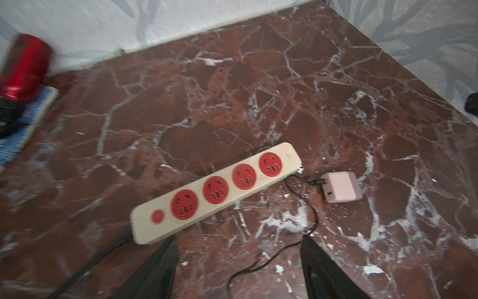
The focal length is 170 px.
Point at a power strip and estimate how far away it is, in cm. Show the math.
Location: (165, 215)
Opposite edges: (132, 230), (296, 152)
Apparent size = sqrt((296 - 132)^2 + (230 - 152)^2) = 182 px
Real size ≈ 25.0 cm
Depth = focal length * real size / apparent size = 170 * 25.0 / 182 = 23.4 cm
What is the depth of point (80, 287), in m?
0.205
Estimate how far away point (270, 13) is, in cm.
48.1
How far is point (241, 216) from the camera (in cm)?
25.2
